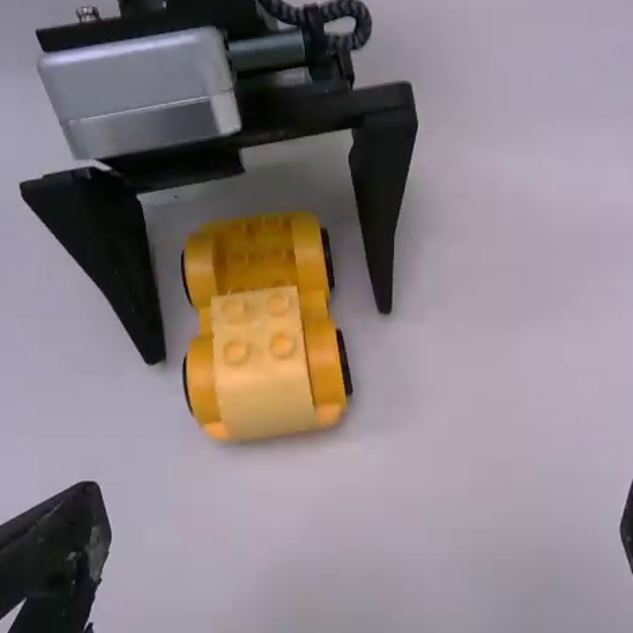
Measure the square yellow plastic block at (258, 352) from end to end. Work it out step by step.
Physical span ≈ 5.2 cm
Edges: (249, 292), (271, 435)
Span in the image = √((271 − 249)² + (435 − 292)²) = 145 px
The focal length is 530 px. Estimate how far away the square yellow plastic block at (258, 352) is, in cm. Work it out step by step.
Distance = focal length × physical span ÷ span in the image = 530 × 5.2 ÷ 145 = 19.0 cm
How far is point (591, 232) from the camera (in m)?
0.249
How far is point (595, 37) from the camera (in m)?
0.306
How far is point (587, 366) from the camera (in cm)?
22.1
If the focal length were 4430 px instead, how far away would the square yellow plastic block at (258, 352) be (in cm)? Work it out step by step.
Distance = focal length × physical span ÷ span in the image = 4430 × 5.2 ÷ 145 = 158.9 cm
